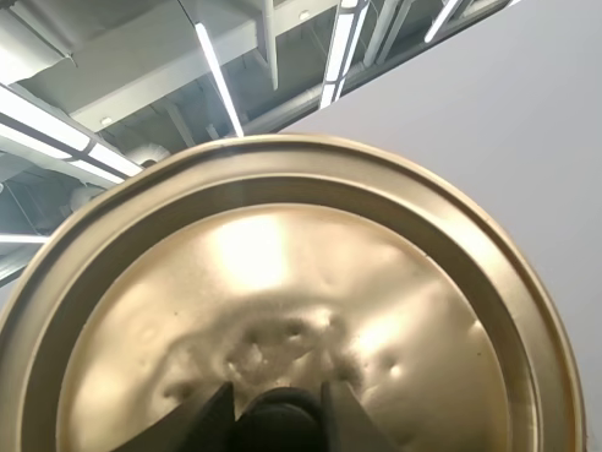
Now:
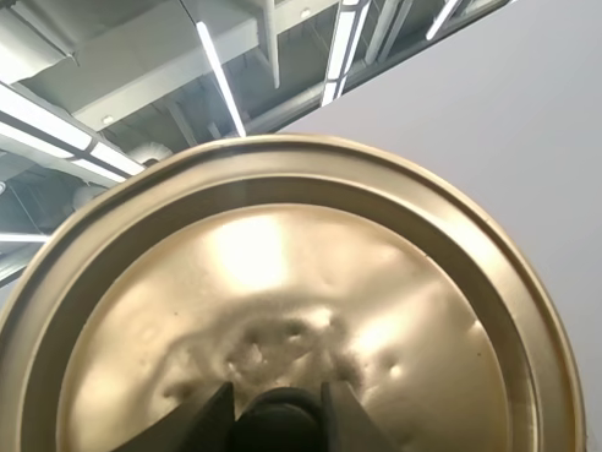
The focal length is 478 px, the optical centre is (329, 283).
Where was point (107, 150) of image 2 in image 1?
[105, 151]
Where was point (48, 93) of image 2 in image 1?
[46, 94]
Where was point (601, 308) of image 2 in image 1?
[600, 309]
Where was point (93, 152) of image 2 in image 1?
[91, 153]
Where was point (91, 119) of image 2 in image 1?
[89, 120]
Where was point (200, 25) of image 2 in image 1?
[198, 26]
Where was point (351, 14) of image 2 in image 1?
[350, 16]
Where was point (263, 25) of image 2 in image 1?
[262, 26]
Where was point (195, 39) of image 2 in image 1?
[194, 41]
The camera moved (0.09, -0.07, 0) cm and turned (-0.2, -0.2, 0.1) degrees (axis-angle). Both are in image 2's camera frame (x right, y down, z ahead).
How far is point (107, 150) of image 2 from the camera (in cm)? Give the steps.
Same point in image 1: (105, 151)
Lens distortion: small
With the camera's turn undone = (105, 151) rotated by (0.2, 0.2, -0.1) degrees = (107, 150)
Disparity in x = 107 - 107 = 0 px, too small to triangulate
Depth ~ 288.1 cm
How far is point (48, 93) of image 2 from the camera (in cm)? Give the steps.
Same point in image 1: (46, 94)
Lens distortion: small
With the camera's turn undone = (46, 94) rotated by (0.2, 0.2, -0.1) degrees = (48, 93)
Disparity in x = 48 - 48 = 0 px, too small to triangulate
Depth ~ 239.4 cm
